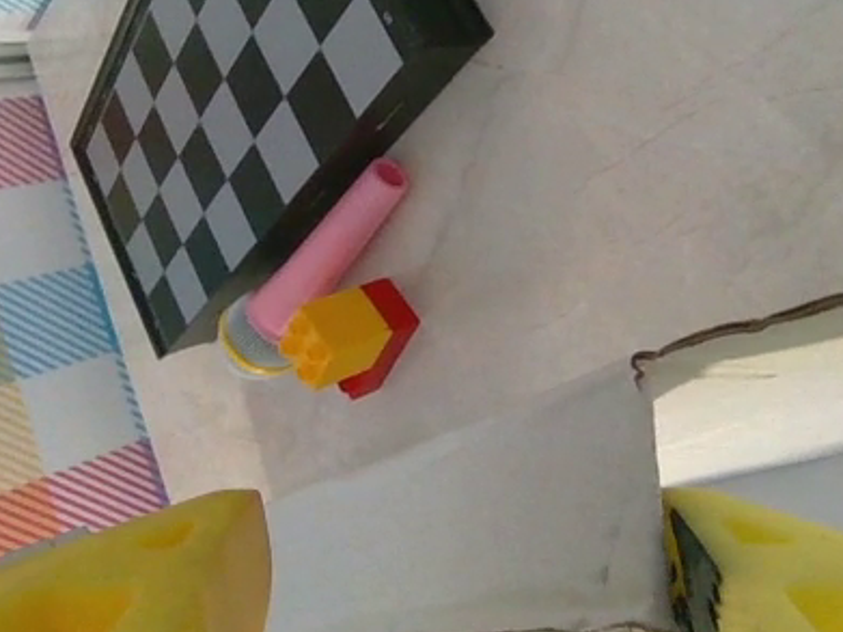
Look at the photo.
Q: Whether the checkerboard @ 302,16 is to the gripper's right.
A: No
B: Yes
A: A: No
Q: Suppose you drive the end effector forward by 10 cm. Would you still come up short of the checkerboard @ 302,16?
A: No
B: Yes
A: B: Yes
